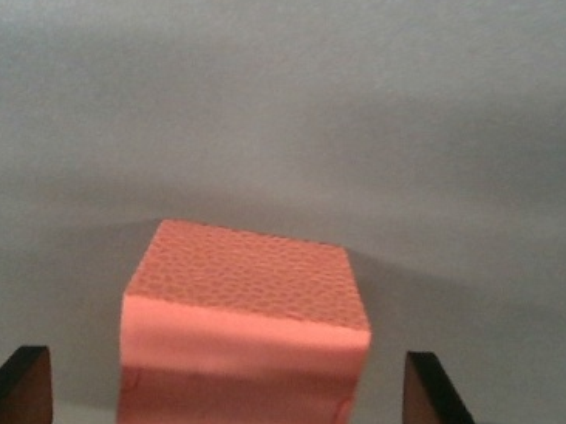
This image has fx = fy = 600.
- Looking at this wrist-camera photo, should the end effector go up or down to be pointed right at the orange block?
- Up.
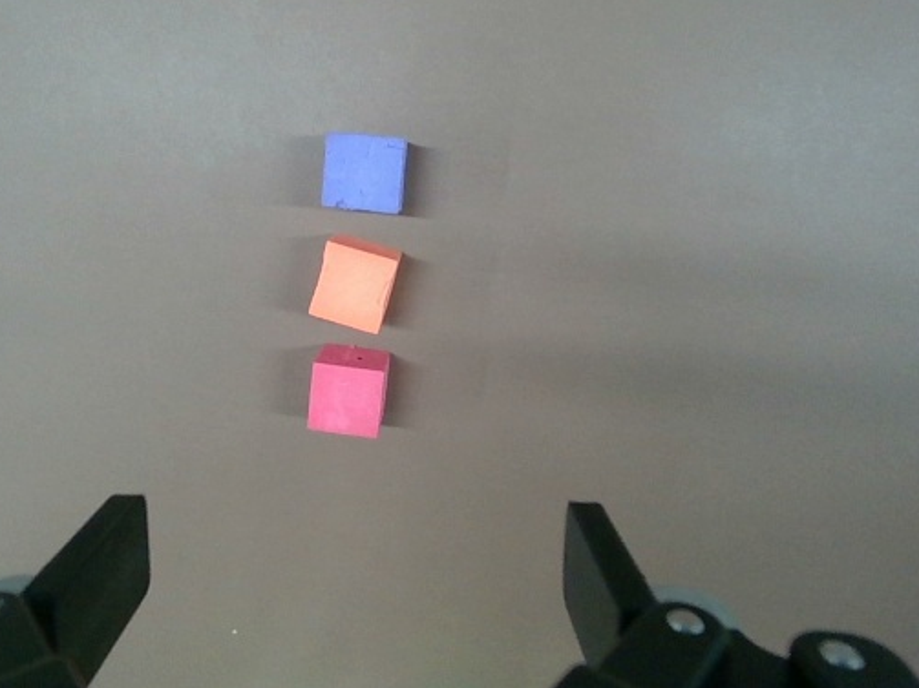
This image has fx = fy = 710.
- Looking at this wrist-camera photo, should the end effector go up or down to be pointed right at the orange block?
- Up.
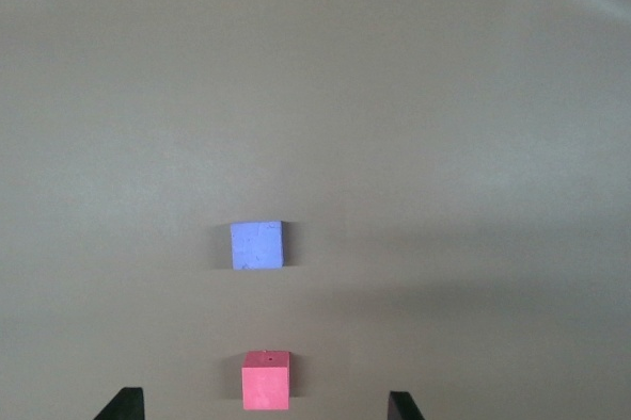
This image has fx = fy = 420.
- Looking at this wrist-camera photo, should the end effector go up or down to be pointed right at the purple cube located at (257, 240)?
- Up.
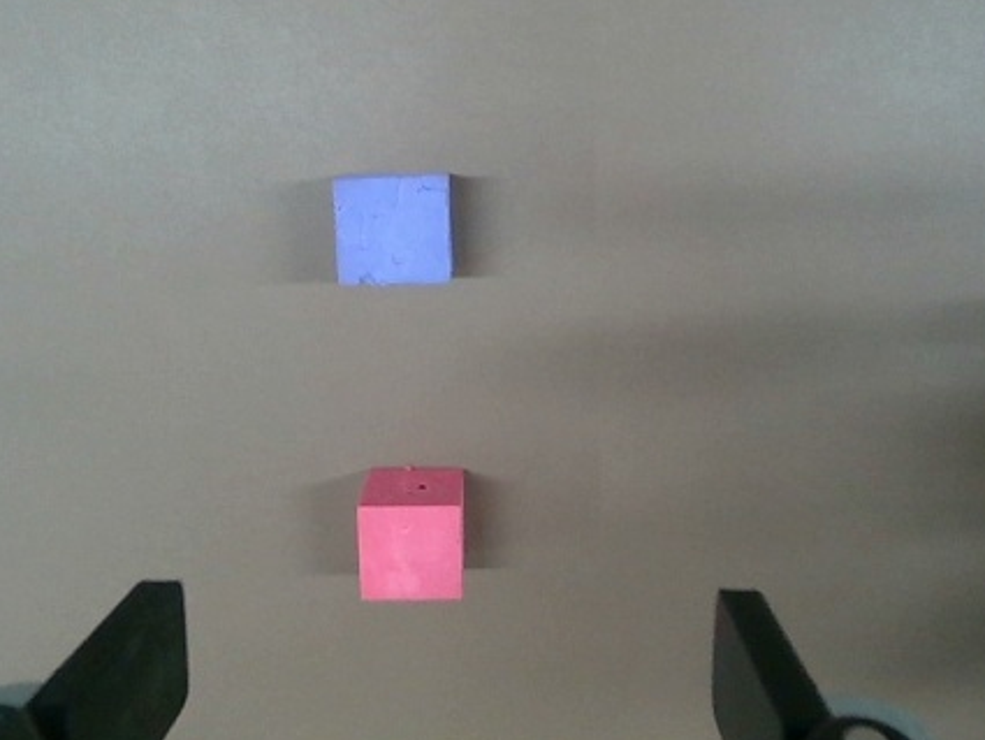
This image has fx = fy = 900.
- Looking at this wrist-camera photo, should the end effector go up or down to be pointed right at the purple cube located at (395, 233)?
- Up.
